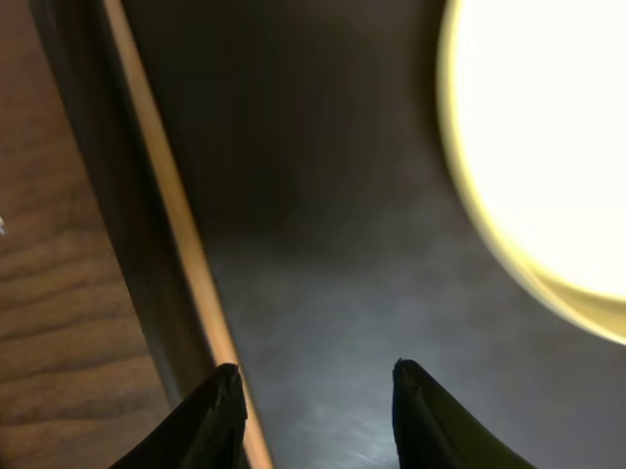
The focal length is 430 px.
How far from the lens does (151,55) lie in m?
0.147

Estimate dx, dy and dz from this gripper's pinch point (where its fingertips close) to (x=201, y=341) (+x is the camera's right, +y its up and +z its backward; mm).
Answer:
(-39, -5, -58)

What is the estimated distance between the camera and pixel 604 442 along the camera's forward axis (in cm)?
16.8

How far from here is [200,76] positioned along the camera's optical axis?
5.86 inches

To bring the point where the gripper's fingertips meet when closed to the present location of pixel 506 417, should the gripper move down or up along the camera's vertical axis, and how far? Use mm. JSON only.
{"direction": "down", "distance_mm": 38}

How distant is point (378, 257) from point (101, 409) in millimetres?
117

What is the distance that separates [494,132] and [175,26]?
0.121m

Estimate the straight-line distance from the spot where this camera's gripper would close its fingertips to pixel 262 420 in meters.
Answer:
0.074

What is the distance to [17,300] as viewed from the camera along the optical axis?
151 millimetres

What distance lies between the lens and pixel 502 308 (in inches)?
6.36

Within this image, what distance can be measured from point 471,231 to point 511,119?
0.144 feet

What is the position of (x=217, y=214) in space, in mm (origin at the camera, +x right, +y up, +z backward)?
(-34, 7, -152)

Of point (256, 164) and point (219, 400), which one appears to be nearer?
point (219, 400)

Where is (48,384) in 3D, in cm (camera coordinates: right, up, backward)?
(-9.7, -5.5, -15.3)

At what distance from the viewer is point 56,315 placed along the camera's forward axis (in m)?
0.152

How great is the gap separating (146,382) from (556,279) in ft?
0.516

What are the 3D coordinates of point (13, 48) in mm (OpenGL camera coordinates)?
(-105, 65, -146)

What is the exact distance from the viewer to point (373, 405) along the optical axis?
0.160 m

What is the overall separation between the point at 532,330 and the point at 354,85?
4.53 inches

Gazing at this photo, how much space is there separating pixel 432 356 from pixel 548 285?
0.049 meters

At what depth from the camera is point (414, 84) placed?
15.4 centimetres

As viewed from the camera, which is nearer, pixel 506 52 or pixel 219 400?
pixel 219 400

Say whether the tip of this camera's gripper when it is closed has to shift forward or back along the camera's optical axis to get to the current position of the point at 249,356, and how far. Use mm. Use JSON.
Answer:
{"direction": "forward", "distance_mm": 60}

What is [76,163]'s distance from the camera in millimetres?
149

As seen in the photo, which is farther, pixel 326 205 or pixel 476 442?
pixel 326 205
